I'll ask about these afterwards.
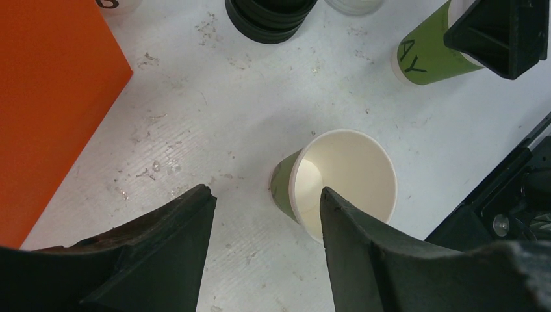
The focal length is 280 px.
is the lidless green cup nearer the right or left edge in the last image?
right
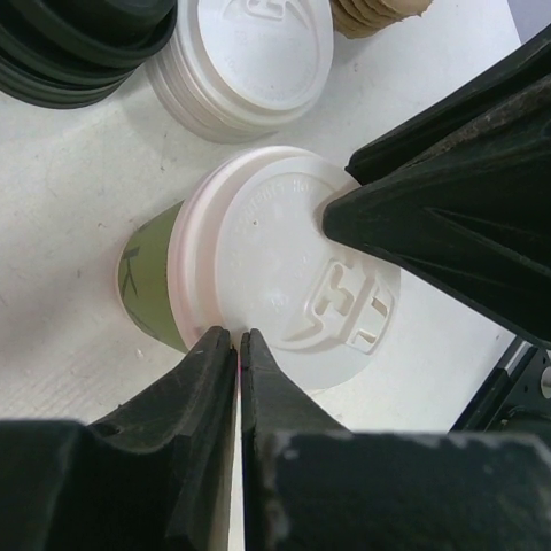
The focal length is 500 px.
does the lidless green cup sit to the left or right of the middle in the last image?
left
